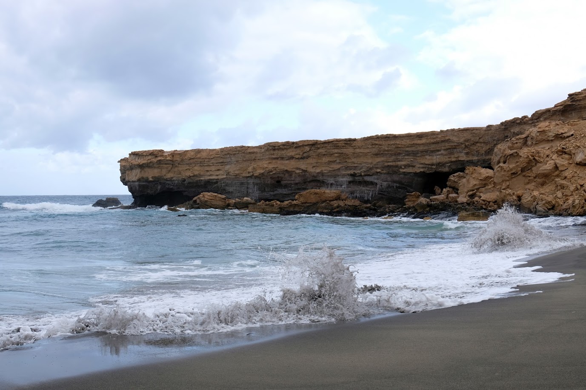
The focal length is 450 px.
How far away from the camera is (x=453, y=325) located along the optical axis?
3.71 m

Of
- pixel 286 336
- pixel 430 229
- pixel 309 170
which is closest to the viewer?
pixel 286 336

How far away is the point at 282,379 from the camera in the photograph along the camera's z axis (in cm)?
270

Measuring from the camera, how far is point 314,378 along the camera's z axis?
2664 mm

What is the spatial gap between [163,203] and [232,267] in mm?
33750

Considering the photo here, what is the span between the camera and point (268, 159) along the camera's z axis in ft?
112

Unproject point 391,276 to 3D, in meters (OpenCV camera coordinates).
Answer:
(1.57, 1.31, 7.21)

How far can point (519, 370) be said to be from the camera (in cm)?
249

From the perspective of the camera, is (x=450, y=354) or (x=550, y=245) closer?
(x=450, y=354)

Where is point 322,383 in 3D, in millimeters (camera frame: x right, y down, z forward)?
(166, 1069, 2561)

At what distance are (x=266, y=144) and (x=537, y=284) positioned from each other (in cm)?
2954

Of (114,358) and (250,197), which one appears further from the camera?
(250,197)

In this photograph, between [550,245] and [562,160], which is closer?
[550,245]

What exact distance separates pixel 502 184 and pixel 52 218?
88.4 ft

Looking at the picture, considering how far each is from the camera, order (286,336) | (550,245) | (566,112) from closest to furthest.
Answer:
(286,336) → (550,245) → (566,112)

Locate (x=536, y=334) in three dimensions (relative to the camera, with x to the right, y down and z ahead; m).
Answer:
(1.70, 0.98, 3.16)

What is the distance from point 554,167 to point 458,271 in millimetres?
16404

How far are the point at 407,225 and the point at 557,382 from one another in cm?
1841

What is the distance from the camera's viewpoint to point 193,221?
23906 millimetres

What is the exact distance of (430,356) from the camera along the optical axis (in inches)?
113

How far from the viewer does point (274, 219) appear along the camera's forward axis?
26.2m

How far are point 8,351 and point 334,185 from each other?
2950 centimetres

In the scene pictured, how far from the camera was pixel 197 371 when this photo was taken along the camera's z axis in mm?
2928
